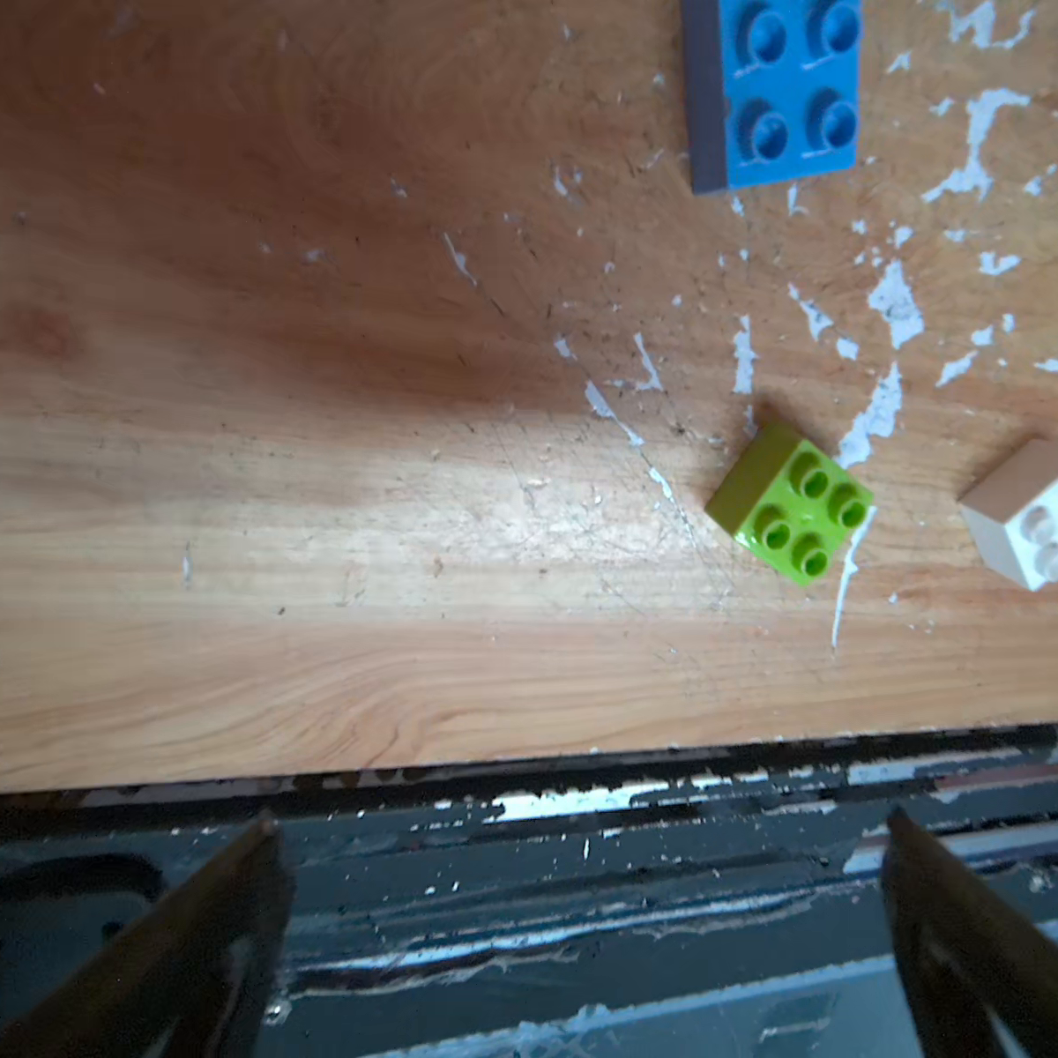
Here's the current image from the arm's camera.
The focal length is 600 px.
(1) If the white brick at (1034,512) and the lime green lego brick at (787,504) were packed into a tray keeping their left-to-right order from the photo, which end would the lime green lego brick at (787,504) go in, left or right?
Options: left | right
Solution: left
(2) Under the convention that brightness falls off with distance from the lens in a depth image, which object shows up more brightly, the white brick at (1034,512) or the long blue eight-stud plastic brick at (770,53)?
Options: the long blue eight-stud plastic brick | the white brick
Solution: the long blue eight-stud plastic brick
(3) Does the long blue eight-stud plastic brick at (770,53) miss out on being the more distant of it and the white brick at (1034,512) from the lens?
Options: yes | no
Solution: yes
(4) To bring the white brick at (1034,512) toward the long blue eight-stud plastic brick at (770,53), should the gripper drag it rightward in the image?
Options: yes | no
Solution: no
